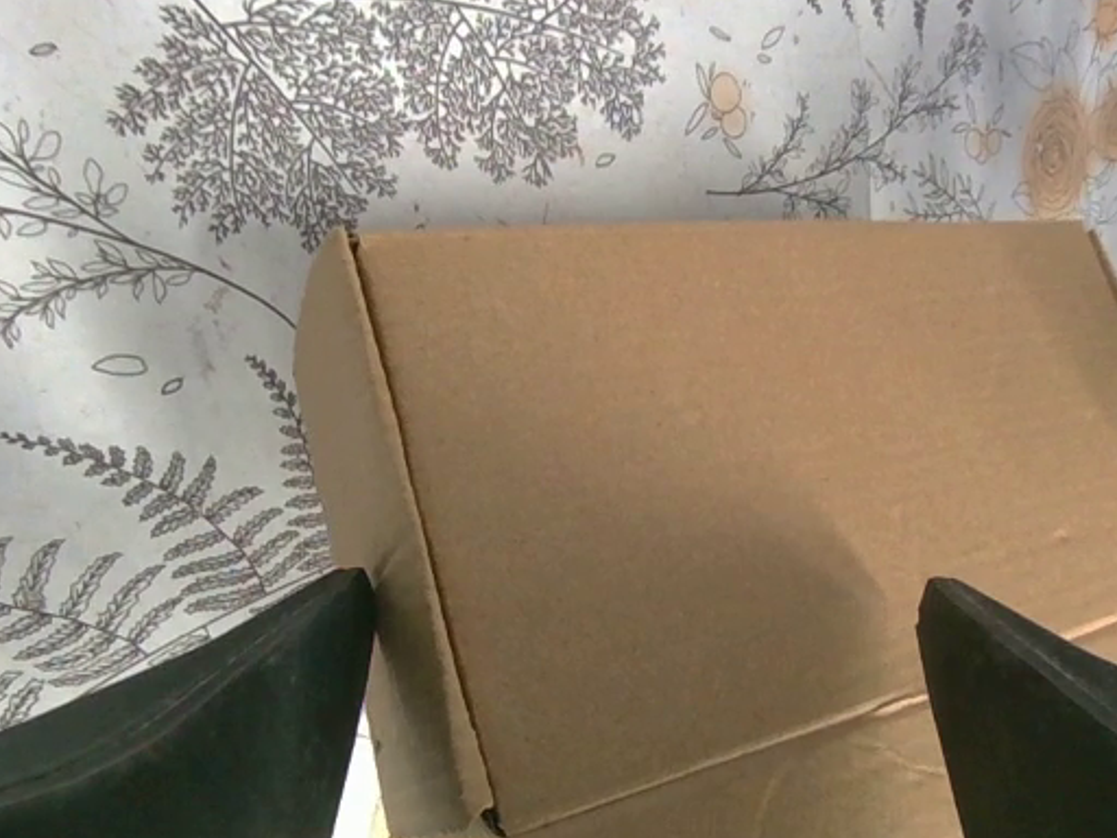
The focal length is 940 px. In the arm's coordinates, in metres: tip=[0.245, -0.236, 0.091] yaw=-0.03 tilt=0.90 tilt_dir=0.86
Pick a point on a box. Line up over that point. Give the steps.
Box: pixel (673, 428)
Going straight down, the gripper lands at: (654, 588)
Error right in the picture: about 0.006 m
Error up in the picture: about 0.024 m
Picture right, in the arm's axes = (cos(yaw), sin(yaw)) = (cos(-0.03), sin(-0.03)) = (1.000, -0.030)
Picture up, in the arm's axes = (-sin(yaw), cos(yaw)) = (0.030, 1.000)
Move = error right * picture right + error up * picture up = 0.006 * (1.000, -0.030) + 0.024 * (0.030, 1.000) = (0.007, 0.024) m
New position = tip + move = (0.245, -0.236) + (0.007, 0.024) = (0.252, -0.212) m
Distance to move = sqrt(0.007^2 + 0.024^2) = 0.025 m
Lined up before moving (within 0.02 m)? 0.025 >= 0.02, so no
